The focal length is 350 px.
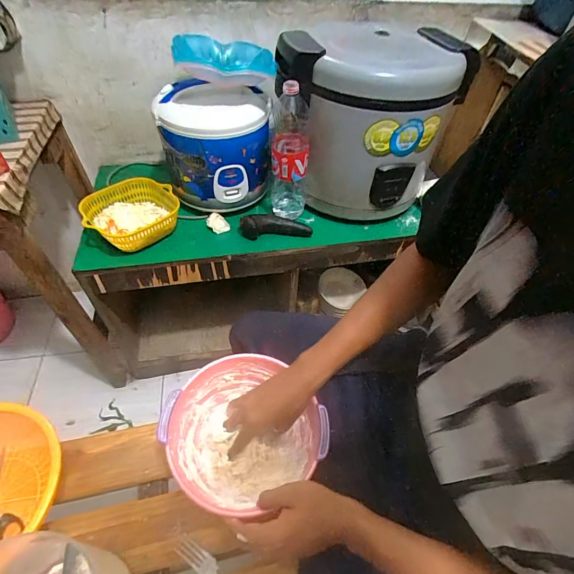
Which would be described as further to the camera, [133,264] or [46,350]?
[46,350]

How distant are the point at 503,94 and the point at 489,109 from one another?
43mm

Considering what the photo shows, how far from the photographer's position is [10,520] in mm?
455

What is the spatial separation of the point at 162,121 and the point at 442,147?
792mm

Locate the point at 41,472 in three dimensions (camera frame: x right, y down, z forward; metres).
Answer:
(-0.355, 0.269, 0.500)

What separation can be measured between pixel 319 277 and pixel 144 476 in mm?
719

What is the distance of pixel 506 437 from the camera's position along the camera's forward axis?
0.302 metres

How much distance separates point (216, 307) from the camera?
3.675ft

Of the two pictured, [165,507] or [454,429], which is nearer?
[454,429]

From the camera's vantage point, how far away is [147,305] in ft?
3.414

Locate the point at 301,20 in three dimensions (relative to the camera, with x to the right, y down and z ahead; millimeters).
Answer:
(36, -658, 856)

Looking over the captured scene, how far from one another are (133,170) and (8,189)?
395 millimetres

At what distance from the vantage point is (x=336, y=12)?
2.806 ft

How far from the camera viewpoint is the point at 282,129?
74.1 centimetres

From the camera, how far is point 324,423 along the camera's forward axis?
473 millimetres

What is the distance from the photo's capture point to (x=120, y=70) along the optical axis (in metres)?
0.837

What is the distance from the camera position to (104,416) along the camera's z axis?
3.384 feet

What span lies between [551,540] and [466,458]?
3.49 inches

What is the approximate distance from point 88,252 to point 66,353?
56.4 centimetres

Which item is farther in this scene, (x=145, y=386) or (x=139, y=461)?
(x=145, y=386)

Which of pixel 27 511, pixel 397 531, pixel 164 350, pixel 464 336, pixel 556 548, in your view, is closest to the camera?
pixel 556 548

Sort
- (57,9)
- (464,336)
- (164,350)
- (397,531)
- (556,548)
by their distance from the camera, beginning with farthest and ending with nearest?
(164,350) > (57,9) > (397,531) > (464,336) > (556,548)

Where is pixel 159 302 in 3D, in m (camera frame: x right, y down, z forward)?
(-0.386, 0.048, 1.053)
